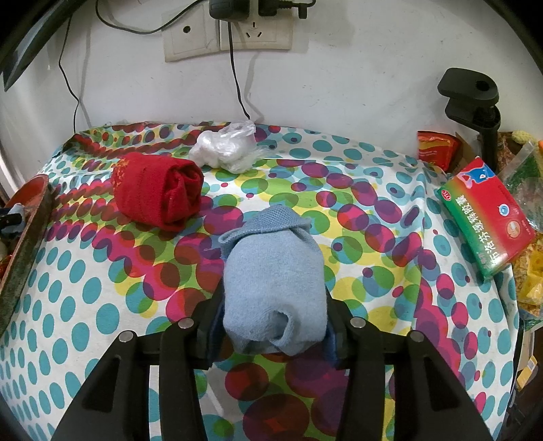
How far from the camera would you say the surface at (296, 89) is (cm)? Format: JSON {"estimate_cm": 21.7}
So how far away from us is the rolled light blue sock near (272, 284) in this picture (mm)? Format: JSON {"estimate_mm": 81}
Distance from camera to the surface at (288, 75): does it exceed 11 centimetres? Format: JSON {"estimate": true}
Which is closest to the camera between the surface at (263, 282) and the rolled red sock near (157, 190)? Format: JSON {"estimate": "surface at (263, 282)"}
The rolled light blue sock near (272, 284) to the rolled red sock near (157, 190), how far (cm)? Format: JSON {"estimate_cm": 10.3}
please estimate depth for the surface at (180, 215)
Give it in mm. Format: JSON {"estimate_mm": 139}
